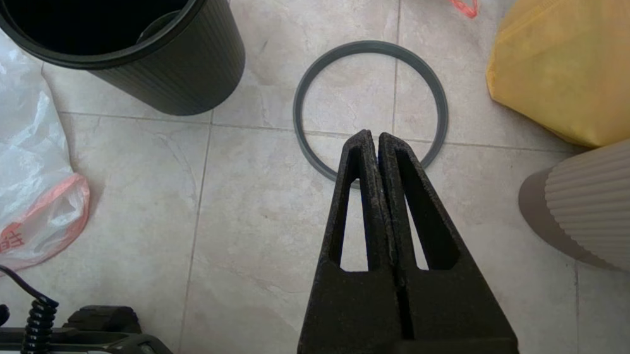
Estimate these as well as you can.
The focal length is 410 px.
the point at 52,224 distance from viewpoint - 0.650 m
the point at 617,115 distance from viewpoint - 0.451 m
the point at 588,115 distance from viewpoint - 0.505 m
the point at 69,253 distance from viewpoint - 0.674 m
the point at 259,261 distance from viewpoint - 0.652 m
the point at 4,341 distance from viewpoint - 0.422 m
